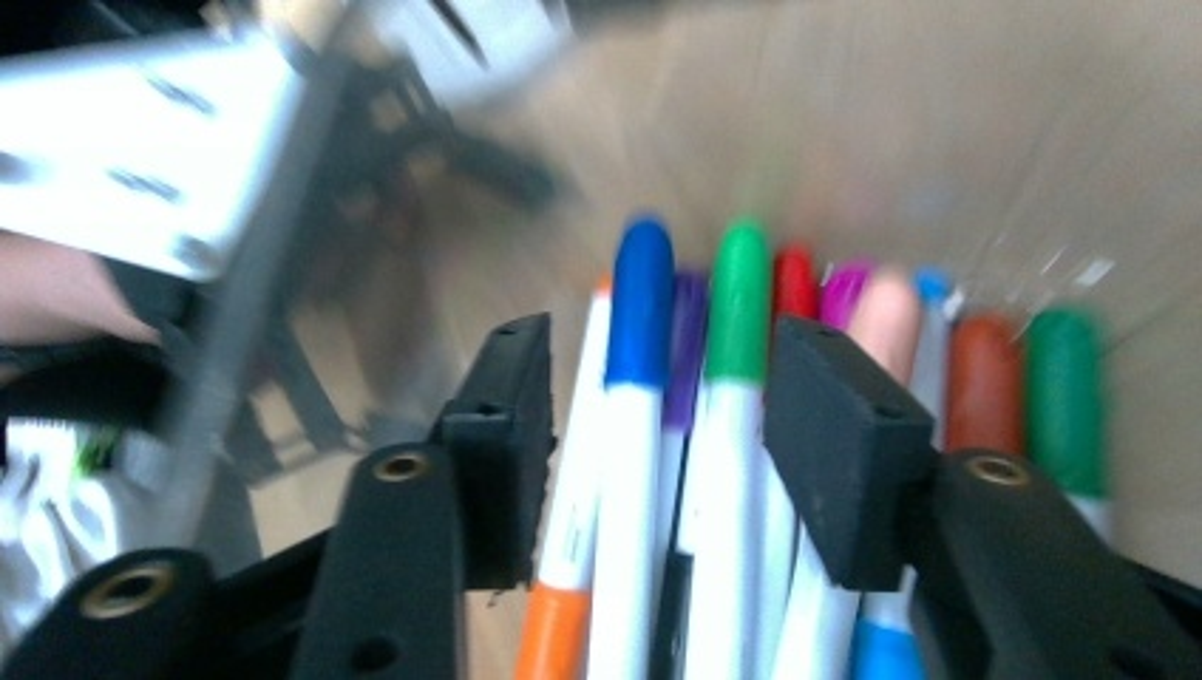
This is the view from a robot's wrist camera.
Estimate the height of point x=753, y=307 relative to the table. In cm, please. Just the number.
3.1
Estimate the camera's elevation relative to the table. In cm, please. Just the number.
19.0
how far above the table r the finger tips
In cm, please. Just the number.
8.5
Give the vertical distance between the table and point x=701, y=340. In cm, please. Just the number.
2.7
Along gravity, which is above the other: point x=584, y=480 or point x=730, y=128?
point x=584, y=480
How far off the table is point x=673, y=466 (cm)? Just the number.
3.0
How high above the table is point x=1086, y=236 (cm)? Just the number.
0.0
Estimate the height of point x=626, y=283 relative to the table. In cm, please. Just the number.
4.5
